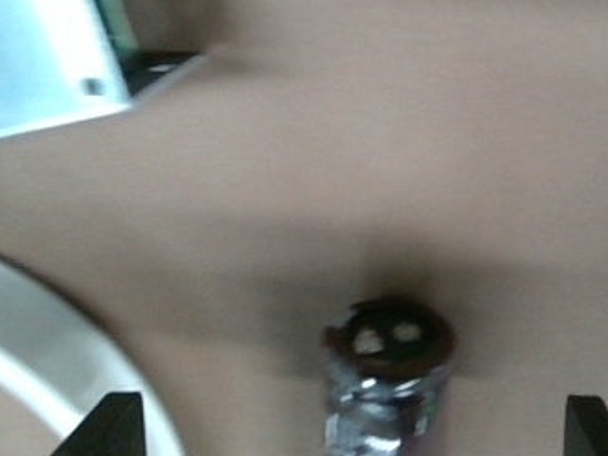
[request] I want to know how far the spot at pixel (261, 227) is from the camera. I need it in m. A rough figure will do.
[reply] 0.17m.
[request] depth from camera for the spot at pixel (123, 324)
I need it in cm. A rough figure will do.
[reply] 19cm.
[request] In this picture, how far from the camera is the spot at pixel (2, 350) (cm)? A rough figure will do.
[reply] 18cm.
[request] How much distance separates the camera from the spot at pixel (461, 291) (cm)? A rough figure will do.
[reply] 17cm.
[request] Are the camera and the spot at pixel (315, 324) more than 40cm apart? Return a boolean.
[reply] False
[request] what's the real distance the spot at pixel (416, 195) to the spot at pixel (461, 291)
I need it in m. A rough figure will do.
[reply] 0.03m.
